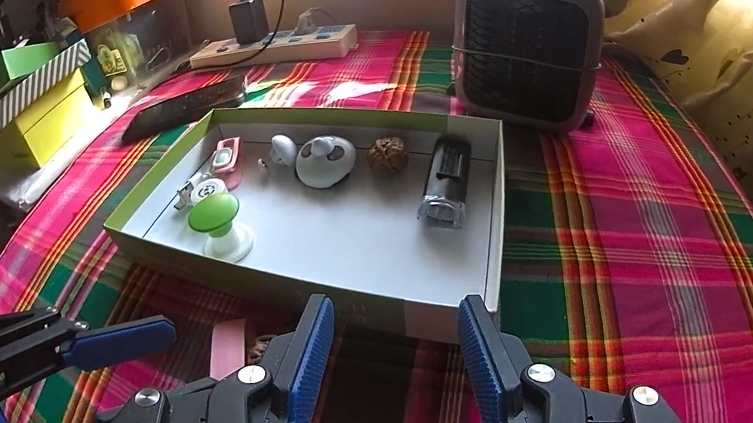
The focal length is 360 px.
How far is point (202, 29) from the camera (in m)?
0.59
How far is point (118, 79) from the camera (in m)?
0.49
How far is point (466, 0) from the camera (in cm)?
23.6
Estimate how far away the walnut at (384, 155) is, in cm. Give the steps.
Physical size ≈ 2.7 cm
Endpoints: (366, 155), (408, 155)
Apparent size = 408 - 366 = 42 px
Depth = focal length × physical size / apparent size = 360 × 2.7 / 42 = 23.1 cm
